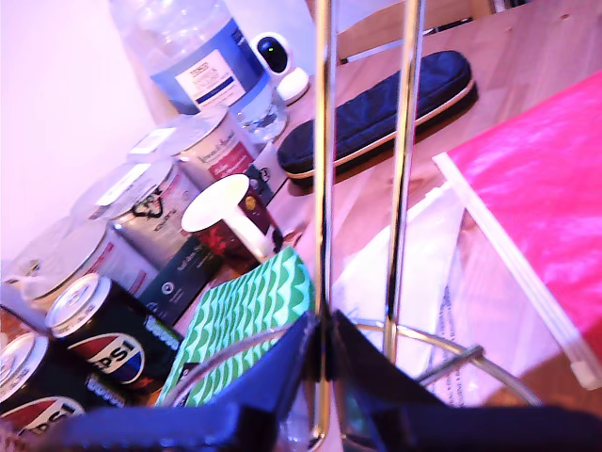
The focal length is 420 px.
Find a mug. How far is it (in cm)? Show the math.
Location: (229, 217)
Edge pixels: (204, 243), (264, 207)
Size in the image = sqrt((264 - 204)^2 + (243 - 207)^2) = 70 px
Actual size ≈ 7.1 cm
Depth = focal length * actual size / size in the image = 420 * 7.1 / 70 = 42.6 cm
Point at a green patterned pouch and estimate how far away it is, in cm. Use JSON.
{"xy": [270, 296], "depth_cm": 32.7}
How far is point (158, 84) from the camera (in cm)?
62.9
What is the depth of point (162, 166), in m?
0.480
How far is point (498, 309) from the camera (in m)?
0.280
